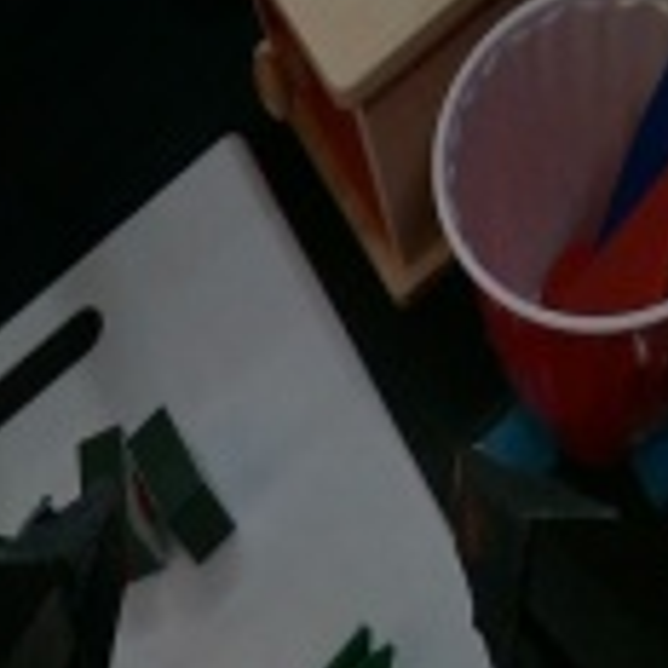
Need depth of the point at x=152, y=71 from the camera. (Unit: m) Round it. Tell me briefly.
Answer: The point at x=152, y=71 lies at roughly 0.51 m from the camera.
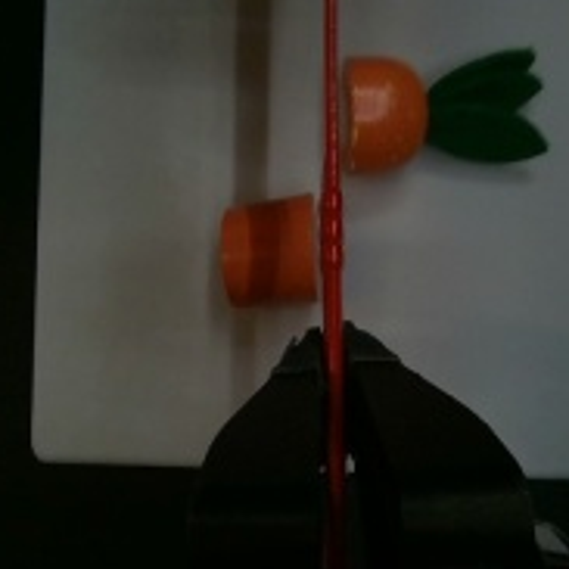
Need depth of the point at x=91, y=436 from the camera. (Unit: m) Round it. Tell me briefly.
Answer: The point at x=91, y=436 lies at roughly 0.23 m from the camera.
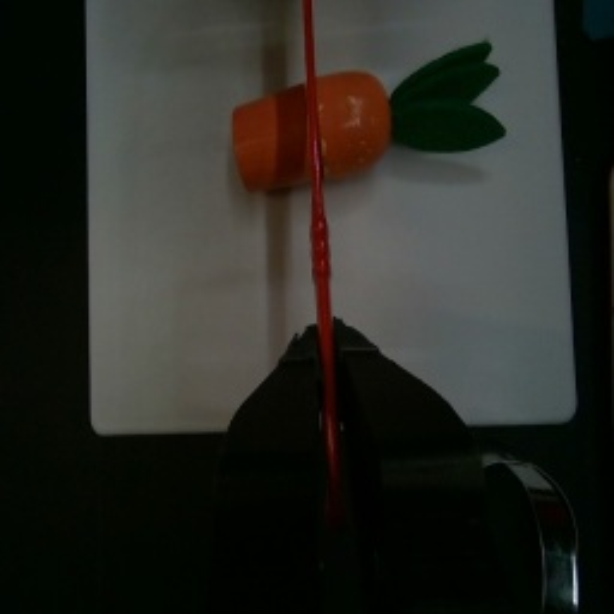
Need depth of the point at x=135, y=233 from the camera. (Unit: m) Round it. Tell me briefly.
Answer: The point at x=135, y=233 lies at roughly 0.22 m from the camera.
